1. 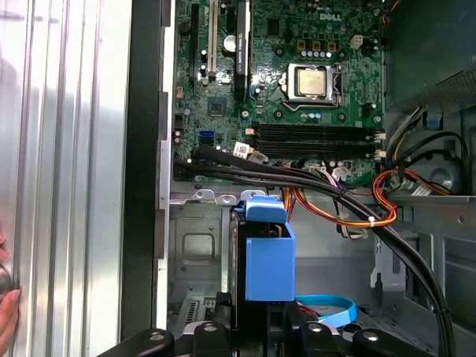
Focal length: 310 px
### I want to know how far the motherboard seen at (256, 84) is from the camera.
14.2 inches.

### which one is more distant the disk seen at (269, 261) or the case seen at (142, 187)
The case.

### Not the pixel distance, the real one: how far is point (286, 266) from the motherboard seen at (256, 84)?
10.9 inches.

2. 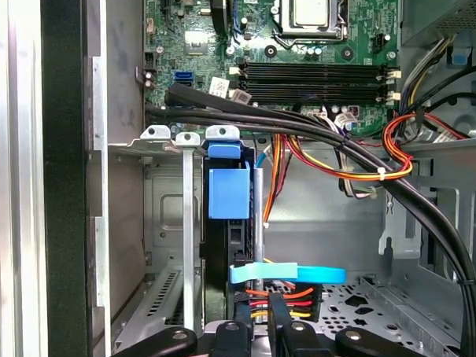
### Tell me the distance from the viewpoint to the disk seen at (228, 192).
6.3 inches.

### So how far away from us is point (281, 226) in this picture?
12.6 inches.

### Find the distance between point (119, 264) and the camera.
8.9 inches.

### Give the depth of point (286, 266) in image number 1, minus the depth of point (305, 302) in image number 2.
-2.1 inches.

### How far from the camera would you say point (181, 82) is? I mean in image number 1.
14.0 inches.

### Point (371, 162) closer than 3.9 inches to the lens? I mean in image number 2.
No.

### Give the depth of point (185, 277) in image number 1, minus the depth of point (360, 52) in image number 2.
2.0 inches.

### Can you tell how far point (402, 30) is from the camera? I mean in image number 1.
13.6 inches.

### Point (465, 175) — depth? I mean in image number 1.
14.5 inches.

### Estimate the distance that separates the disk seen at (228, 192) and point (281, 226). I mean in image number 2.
6.8 inches.

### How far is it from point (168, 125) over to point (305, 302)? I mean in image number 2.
8.0 inches.

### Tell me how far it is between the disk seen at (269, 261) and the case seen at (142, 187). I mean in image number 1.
4.1 inches.

